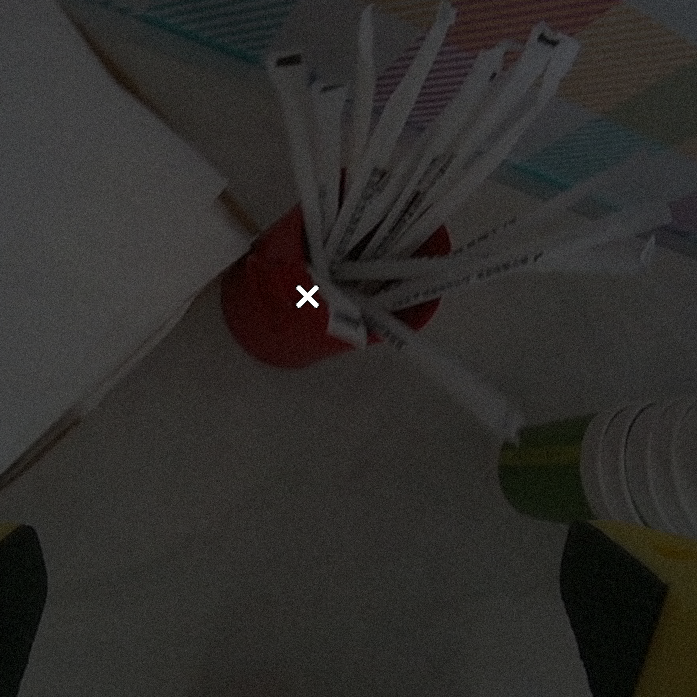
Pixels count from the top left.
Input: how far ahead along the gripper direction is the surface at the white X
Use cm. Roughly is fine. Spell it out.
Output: twenty-one centimetres
